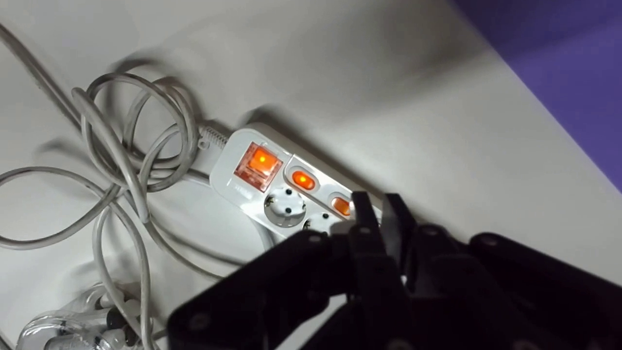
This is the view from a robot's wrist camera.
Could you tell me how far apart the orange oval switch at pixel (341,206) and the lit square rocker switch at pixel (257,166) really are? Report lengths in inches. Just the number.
3.3
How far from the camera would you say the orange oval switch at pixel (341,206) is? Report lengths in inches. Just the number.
12.5
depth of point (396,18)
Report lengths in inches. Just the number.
11.9
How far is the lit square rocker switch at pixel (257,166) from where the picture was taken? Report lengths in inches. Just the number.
12.5
